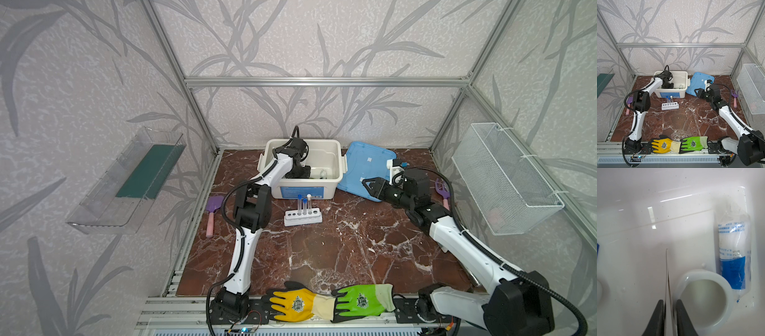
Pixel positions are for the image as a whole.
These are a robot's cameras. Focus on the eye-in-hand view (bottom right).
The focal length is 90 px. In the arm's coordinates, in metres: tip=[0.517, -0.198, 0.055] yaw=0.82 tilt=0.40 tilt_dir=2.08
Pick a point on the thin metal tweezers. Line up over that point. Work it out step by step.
Thin metal tweezers: at (668, 284)
Going straight down, the gripper lands at: (666, 288)
Gap right in the image ≈ 0.003 m
Gap up in the image ≈ 0.006 m
Image right, in the arm's axes = (cos(yaw), sin(yaw)) = (cos(0.82), sin(0.82)) = (0.682, 0.731)
Image up, in the arm's axes = (-sin(yaw), cos(yaw)) = (-0.731, 0.682)
Move = gap right * image right + gap up * image up = 0.003 * (0.682, 0.731) + 0.006 * (-0.731, 0.682) = (-0.002, 0.006) m
Goal = tip + move = (0.517, -0.198) + (-0.002, 0.006) = (0.515, -0.192) m
Distance to move = sqrt((-0.002)^2 + 0.006^2) = 0.006 m
Lined up already (within 0.02 m)? 0.006 < 0.02, so yes
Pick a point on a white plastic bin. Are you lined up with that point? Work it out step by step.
White plastic bin: at (638, 237)
Going straight down, the gripper lands at: (666, 288)
Gap right in the image ≈ -0.034 m
Gap up in the image ≈ 0.066 m
Image right, in the arm's axes = (cos(yaw), sin(yaw)) = (cos(0.82), sin(0.82)) = (0.682, 0.731)
Image up, in the arm's axes = (-sin(yaw), cos(yaw)) = (-0.731, 0.682)
Move = gap right * image right + gap up * image up = -0.034 * (0.682, 0.731) + 0.066 * (-0.731, 0.682) = (-0.071, 0.020) m
Goal = tip + move = (0.517, -0.198) + (-0.071, 0.020) = (0.446, -0.178) m
Distance to move = sqrt((-0.071)^2 + 0.020^2) = 0.074 m
Lined up (within 0.02 m)? 0.074 >= 0.02, so no
